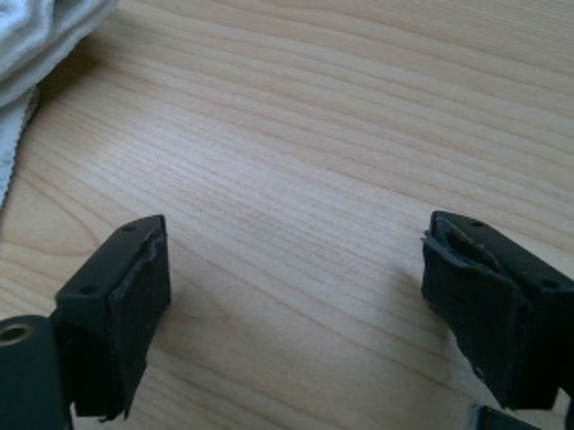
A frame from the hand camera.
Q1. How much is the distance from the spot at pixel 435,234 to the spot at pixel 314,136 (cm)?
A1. 5.6 centimetres

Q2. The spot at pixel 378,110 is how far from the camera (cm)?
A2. 14.0 centimetres

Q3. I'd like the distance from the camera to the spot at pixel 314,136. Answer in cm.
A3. 13.3 centimetres

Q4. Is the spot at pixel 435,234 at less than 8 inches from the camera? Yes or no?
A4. yes

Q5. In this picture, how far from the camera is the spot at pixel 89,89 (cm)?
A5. 14.0 centimetres

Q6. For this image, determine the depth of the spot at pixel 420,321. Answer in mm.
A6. 105 millimetres

